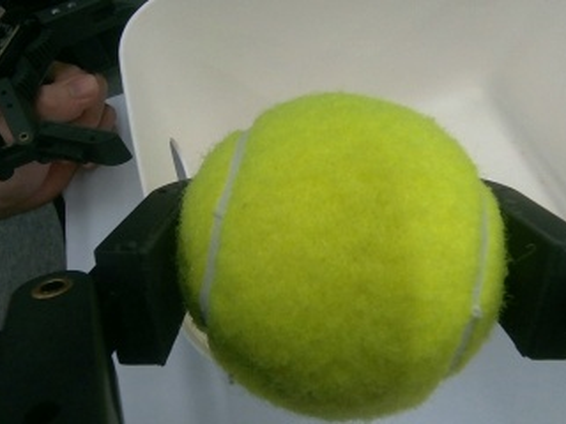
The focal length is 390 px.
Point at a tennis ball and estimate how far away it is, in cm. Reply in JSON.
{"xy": [342, 264], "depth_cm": 6.3}
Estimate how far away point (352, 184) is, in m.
0.065
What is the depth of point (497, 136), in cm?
29.7
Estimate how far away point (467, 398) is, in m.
0.230
